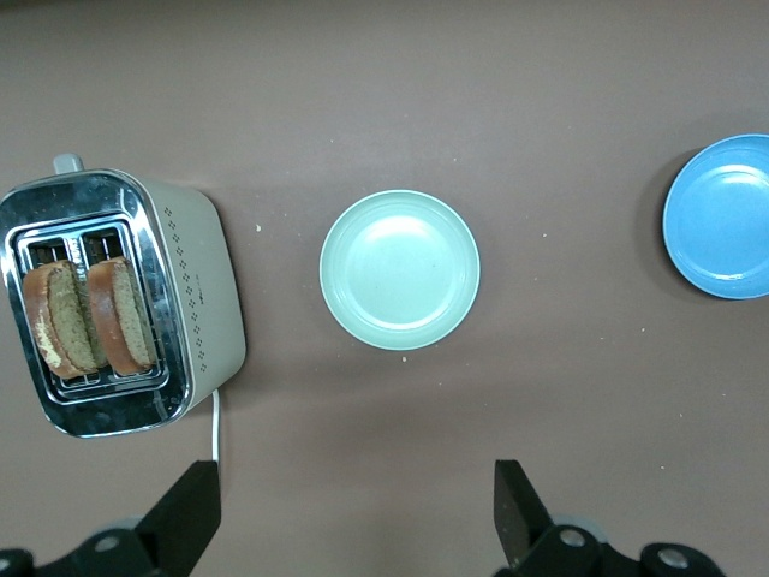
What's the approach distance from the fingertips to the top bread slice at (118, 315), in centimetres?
23.5 cm
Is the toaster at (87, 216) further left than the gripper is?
yes
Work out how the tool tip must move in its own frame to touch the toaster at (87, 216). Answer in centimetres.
26.2 cm to the left, then 10.9 cm up, then 26.2 cm forward
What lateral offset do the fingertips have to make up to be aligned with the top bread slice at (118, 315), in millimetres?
222 mm to the left
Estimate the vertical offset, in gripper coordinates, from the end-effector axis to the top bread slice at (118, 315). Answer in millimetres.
23 mm up
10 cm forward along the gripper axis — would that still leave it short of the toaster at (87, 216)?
yes
